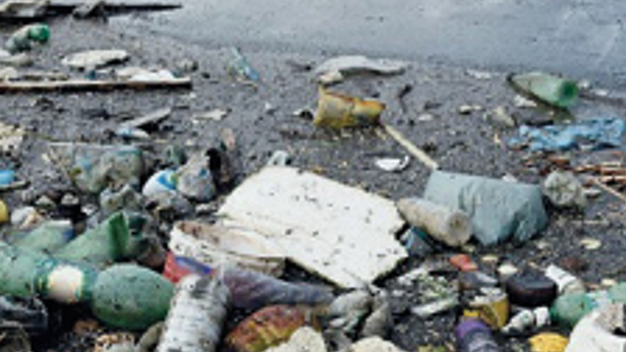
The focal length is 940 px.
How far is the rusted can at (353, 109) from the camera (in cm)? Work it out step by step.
Edges: (315, 106), (381, 119)
True size ~ 32.1 cm
Size in the image = sqrt((381 - 315)**2 + (119 - 106)**2) = 67 px
Depth = focal length * true size / size in the image = 940 * 32.1 / 67 = 450.4 cm
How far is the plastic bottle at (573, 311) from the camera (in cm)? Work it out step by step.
Edges: (557, 326), (595, 292)
True size ~ 15.5 cm
Size in the image = sqrt((595 - 557)**2 + (326 - 292)**2) = 51 px
Depth = focal length * true size / size in the image = 940 * 15.5 / 51 = 285.7 cm
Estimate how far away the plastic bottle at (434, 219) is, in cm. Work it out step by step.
Edges: (397, 209), (471, 234)
True size ~ 28.0 cm
Size in the image = sqrt((471 - 397)**2 + (234 - 209)**2) = 78 px
Depth = focal length * true size / size in the image = 940 * 28.0 / 78 = 337.4 cm
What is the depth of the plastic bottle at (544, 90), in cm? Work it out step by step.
Edges: (508, 79), (579, 97)
True size ~ 37.8 cm
Size in the image = sqrt((579 - 508)**2 + (97 - 79)**2) = 73 px
Depth = focal length * true size / size in the image = 940 * 37.8 / 73 = 486.7 cm
